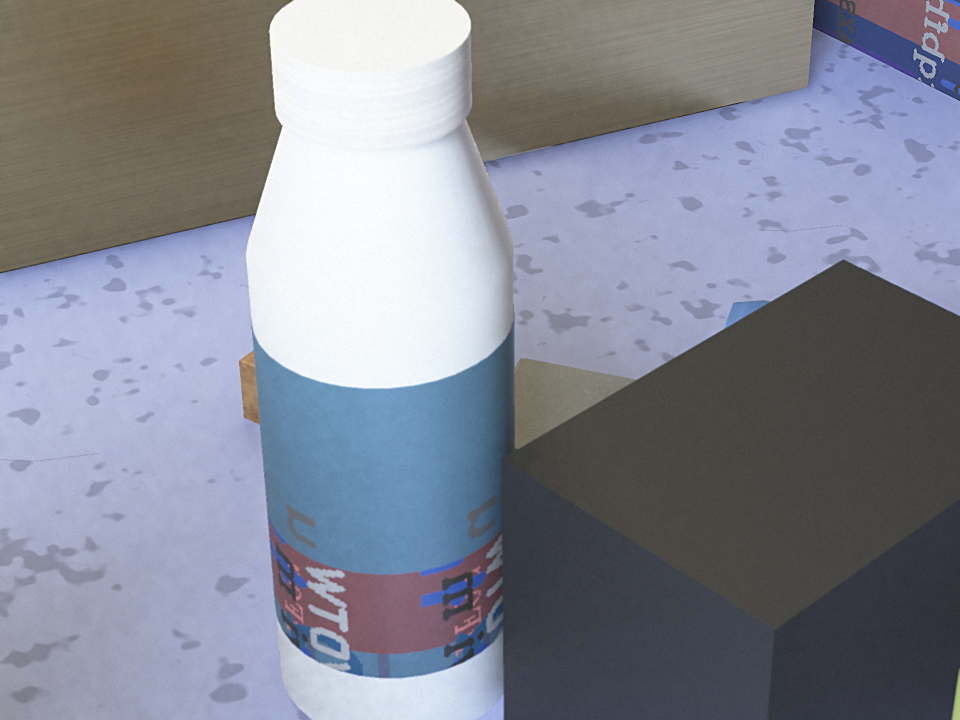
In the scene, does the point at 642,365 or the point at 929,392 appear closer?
the point at 929,392

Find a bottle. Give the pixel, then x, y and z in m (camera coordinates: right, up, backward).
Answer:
(382, 365), at (-0.015, -0.001, -0.346)

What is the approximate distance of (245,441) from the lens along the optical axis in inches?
18.27

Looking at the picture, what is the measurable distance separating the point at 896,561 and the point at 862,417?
0.032m

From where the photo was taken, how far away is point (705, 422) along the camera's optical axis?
0.367 meters

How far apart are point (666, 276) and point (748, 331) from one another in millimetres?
126

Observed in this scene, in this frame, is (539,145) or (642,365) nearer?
(642,365)

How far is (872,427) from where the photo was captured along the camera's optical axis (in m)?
0.365

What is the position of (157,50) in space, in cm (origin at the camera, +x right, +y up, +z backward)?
(-7.1, 6.8, -50.0)

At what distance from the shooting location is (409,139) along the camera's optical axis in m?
0.332

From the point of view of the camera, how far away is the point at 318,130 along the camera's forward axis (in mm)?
333

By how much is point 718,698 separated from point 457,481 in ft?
0.181

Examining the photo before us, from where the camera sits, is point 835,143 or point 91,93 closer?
point 91,93

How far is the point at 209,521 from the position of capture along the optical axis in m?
0.443

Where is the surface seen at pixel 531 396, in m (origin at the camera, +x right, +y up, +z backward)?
(0.010, -0.007, -0.423)

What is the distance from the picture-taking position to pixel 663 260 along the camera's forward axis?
0.519 meters

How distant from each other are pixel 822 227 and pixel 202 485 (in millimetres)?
167

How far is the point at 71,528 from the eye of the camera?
1.448 ft
